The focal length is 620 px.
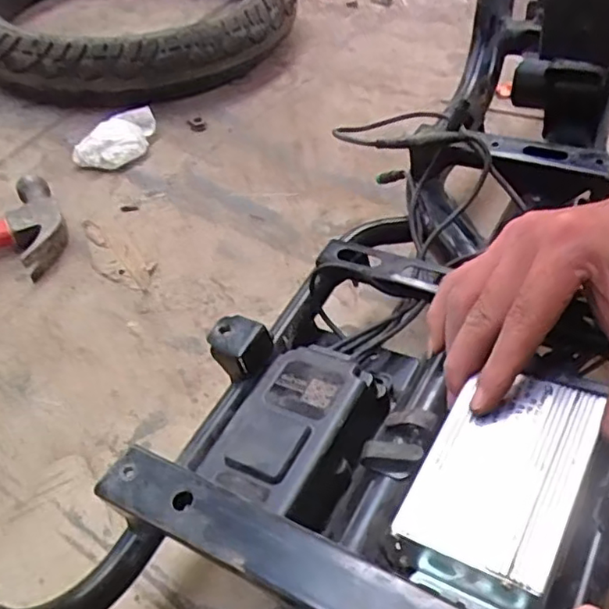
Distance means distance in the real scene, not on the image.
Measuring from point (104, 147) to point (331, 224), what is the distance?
0.729 ft

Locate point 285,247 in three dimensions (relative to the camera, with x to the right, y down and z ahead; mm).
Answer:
(-15, -46, 517)

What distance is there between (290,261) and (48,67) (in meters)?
0.32

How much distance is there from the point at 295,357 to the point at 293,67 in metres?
0.49

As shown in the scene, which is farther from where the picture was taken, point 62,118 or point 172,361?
point 62,118

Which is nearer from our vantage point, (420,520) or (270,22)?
(420,520)

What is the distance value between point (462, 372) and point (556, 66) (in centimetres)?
25.4

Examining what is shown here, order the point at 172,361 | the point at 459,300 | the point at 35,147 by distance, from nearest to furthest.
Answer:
1. the point at 459,300
2. the point at 172,361
3. the point at 35,147

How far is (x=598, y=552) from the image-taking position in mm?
246

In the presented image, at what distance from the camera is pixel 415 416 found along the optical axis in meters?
0.30

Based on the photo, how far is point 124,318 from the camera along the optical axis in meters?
0.47

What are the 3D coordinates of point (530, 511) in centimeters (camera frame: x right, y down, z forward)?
(9.4, 8.6, 24.4)

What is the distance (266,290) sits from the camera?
484 millimetres

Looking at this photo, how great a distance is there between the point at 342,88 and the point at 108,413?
1.432 ft

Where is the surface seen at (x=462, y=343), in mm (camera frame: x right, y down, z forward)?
(78, 19, 296)

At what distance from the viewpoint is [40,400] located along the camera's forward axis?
42.5 centimetres

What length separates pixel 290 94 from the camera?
683mm

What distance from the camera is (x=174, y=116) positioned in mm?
647

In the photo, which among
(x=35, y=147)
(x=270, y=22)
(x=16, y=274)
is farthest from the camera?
(x=270, y=22)

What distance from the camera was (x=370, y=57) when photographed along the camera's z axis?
72.9 cm

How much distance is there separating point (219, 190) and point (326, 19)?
15.39 inches

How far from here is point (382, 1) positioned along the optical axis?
0.87m

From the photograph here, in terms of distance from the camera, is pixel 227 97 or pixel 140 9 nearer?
pixel 227 97
